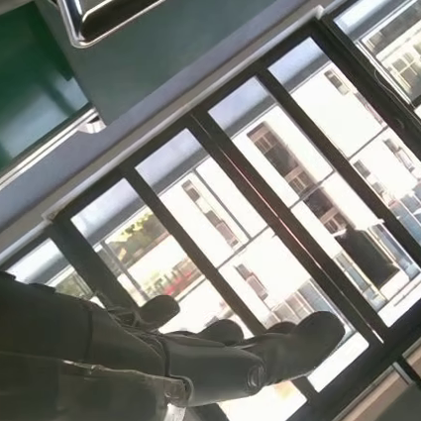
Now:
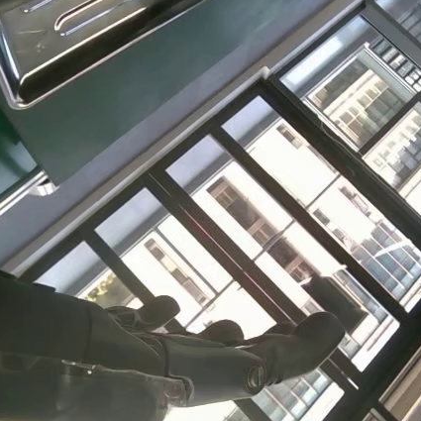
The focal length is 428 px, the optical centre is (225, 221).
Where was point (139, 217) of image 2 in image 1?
[178, 157]
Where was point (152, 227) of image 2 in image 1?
[190, 168]
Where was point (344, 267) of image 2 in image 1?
[381, 222]
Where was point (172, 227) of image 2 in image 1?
[211, 169]
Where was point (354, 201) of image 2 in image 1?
[398, 155]
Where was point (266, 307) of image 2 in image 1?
[299, 256]
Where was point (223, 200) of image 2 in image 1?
[262, 145]
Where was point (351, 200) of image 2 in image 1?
[395, 153]
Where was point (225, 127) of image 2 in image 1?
[271, 69]
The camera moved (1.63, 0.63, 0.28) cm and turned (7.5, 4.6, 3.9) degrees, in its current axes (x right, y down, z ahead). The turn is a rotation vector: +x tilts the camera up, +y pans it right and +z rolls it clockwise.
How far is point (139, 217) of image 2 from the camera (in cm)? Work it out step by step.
Match in image 1: (178, 157)
Lens distortion: small
With the camera's turn undone = (178, 157) rotated by (-7.5, -4.6, -3.9) degrees = (141, 218)
Disparity in x = 141 - 139 = 2 px, too small to triangulate
Depth by eye ≈ 293.4 cm
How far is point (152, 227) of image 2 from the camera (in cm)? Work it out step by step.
Match in image 1: (190, 168)
Lens distortion: small
With the camera's turn undone = (190, 168) rotated by (-7.5, -4.6, -3.9) degrees = (154, 228)
Disparity in x = 154 - 152 = 2 px, too small to triangulate
Depth by eye ≈ 293.6 cm
